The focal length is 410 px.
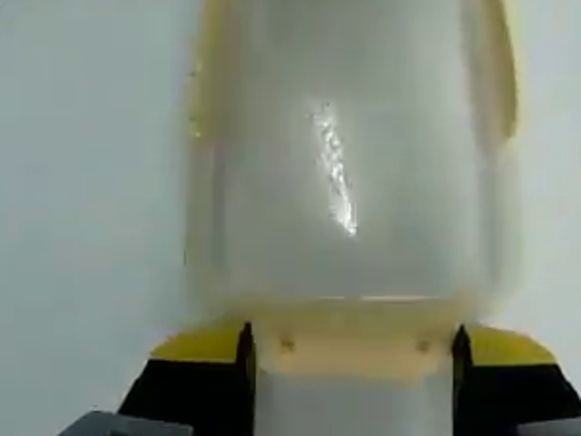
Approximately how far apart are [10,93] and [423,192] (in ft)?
0.635

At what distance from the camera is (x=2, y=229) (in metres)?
0.153

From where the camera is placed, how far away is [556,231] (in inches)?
5.05

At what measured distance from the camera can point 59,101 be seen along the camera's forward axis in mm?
157

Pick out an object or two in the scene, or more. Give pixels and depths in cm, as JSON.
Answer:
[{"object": "end latch", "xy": [355, 342], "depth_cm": 13.1}]

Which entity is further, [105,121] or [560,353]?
[105,121]

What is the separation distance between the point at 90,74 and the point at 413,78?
0.447 feet

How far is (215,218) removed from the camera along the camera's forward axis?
0.143 meters

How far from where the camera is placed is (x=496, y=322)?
0.127 m

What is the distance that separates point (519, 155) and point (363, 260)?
7.0 cm

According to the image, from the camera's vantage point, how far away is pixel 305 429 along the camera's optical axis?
0.430ft

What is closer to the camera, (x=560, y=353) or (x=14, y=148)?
(x=560, y=353)

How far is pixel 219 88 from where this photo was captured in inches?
5.84

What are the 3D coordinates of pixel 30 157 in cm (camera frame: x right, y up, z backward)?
(-11.7, 2.1, -15.6)

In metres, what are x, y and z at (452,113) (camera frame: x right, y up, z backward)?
(0.059, 0.037, -0.137)

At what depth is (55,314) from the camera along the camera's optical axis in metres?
0.146

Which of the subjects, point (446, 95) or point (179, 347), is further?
point (446, 95)
